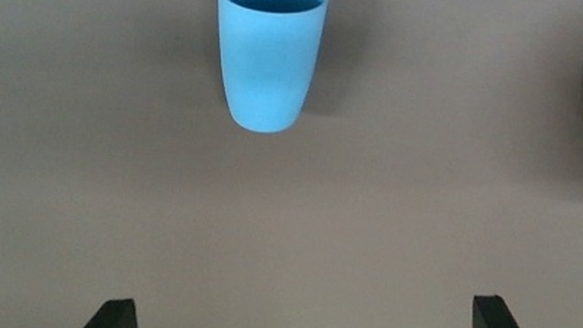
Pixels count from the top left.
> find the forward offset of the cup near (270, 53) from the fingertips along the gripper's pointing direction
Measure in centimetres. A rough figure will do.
About 24 cm, forward only.
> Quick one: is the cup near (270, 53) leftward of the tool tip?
Yes
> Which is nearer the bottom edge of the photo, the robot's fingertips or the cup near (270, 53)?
The robot's fingertips are closer to the bottom edge than the cup near (270, 53).
